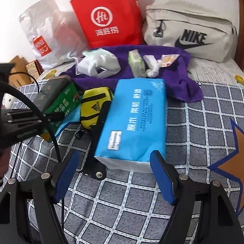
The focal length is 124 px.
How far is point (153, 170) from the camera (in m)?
0.102
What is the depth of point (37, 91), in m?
0.398
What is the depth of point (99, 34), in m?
0.401
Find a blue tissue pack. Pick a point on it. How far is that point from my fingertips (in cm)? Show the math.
Where the fingertips would meet: pixel (115, 153), depth ≈ 12.9 cm
Blue tissue pack: pixel (135, 119), depth ≈ 16.2 cm
Ahead = object depth - fingertip depth = 16.2 - 12.9 = 3.3 cm
Right of the fingertips ≈ 2.8 cm
Down from the fingertips ≈ -3.6 cm
Distance = √(ahead² + right² + down²) = √(3.3² + 2.8² + (-3.6)²) = 5.6 cm
